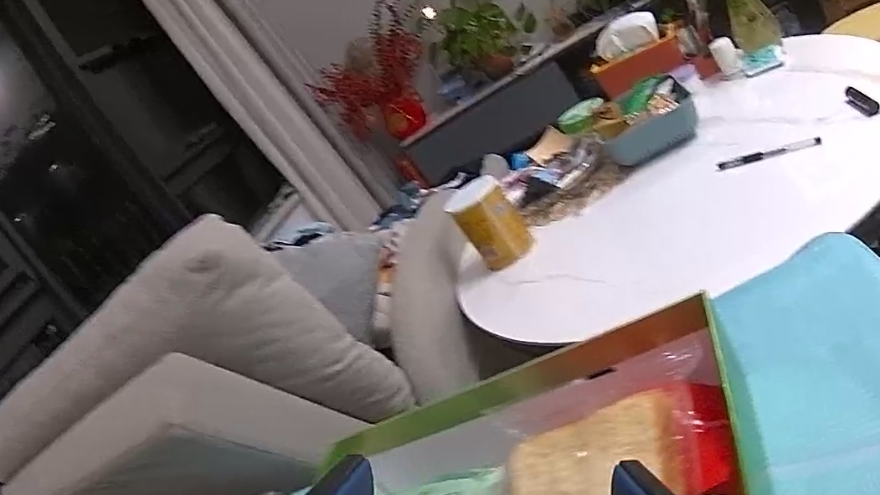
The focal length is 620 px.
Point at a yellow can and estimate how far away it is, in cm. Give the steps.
Position in the image: (491, 223)
Opposite edges: (464, 186), (518, 258)
Apparent size = sqrt((518 - 464)**2 + (258 - 186)**2) = 90 px
True size ~ 12.7 cm
Depth = focal length * true size / apparent size = 620 * 12.7 / 90 = 87.5 cm
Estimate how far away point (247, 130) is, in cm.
207.5
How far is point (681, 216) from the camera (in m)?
0.71
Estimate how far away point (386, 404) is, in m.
0.71
